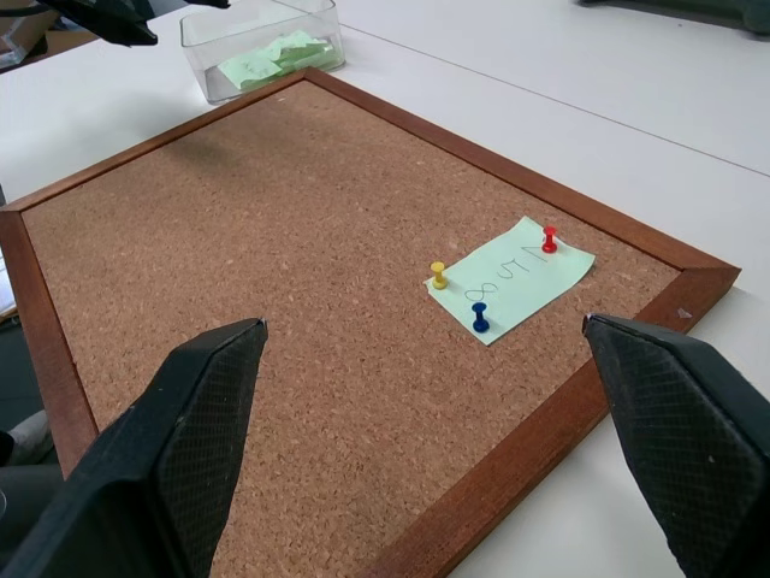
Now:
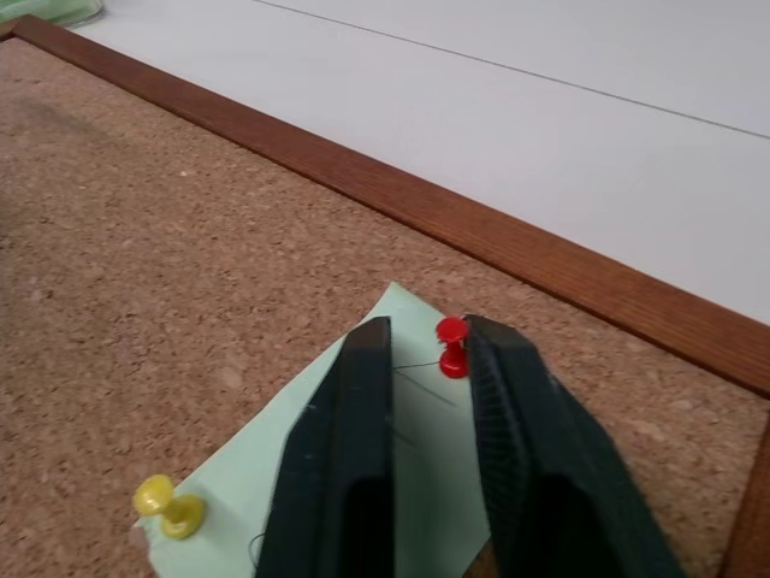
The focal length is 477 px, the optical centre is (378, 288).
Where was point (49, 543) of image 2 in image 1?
[391, 286]
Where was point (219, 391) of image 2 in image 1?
[448, 249]
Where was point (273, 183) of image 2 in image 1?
[465, 171]
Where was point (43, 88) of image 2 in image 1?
[331, 112]
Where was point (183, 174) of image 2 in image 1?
[418, 163]
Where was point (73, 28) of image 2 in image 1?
[334, 74]
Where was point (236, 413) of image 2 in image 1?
[456, 256]
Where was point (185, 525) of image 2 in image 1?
[442, 284]
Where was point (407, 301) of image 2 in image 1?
[531, 224]
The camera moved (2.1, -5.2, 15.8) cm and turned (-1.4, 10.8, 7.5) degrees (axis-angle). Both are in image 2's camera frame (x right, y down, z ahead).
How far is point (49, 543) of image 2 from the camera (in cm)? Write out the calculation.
Same point in image 1: (391, 286)
Lens distortion: small
Without the rotation = (391, 286) rotated by (1.4, -10.8, -7.5) degrees = (300, 278)
Shift in y = 278 - 543 = -265 px
Pixels from centre = 278 - 288 = -10 px
Depth = (focal length * move down - pixels from centre * move ahead) / shift = (477 * (-5.2) - (-10) * 15.8) / (-265) = (-2480.4 - (-158)) / (-265) = -2322.4 / (-265) = 8.8 cm
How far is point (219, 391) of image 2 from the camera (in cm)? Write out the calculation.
Same point in image 1: (448, 249)
Lens distortion: small
Without the rotation = (448, 249) rotated by (1.4, -10.8, -7.5) degrees = (351, 235)
Shift in y = 235 - 391 = -156 px
Pixels from centre = 235 - 288 = -53 px
Depth = (focal length * move down - pixels from centre * move ahead) / shift = (477 * (-5.2) - (-53) * 15.8) / (-156) = (-2480.4 - (-837.4)) / (-156) = -1643 / (-156) = 10.5 cm
